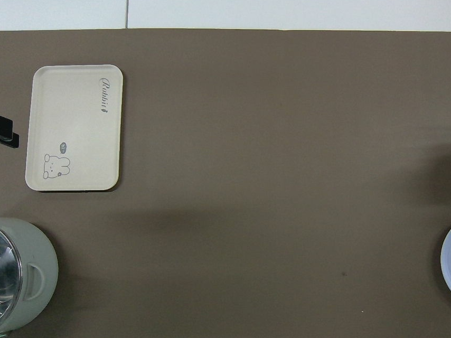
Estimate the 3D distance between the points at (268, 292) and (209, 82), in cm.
52.1
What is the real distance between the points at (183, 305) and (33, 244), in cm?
34.0
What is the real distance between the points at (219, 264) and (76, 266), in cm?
33.2
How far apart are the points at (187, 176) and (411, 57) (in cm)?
61.9
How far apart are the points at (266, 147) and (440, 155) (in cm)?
41.7
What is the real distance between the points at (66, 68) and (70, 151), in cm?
20.7
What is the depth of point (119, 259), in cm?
83.7
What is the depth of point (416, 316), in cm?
82.1
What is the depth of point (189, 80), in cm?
88.7
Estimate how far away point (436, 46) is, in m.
0.893
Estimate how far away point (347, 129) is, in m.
0.876
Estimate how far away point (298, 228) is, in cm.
84.5
